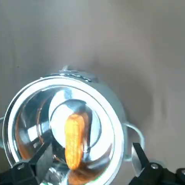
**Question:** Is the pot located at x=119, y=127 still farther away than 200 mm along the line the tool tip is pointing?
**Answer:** No

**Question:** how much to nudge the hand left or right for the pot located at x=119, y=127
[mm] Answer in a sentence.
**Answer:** With respect to the gripper tips, the lateral displacement of the pot located at x=119, y=127 is 39 mm to the right.

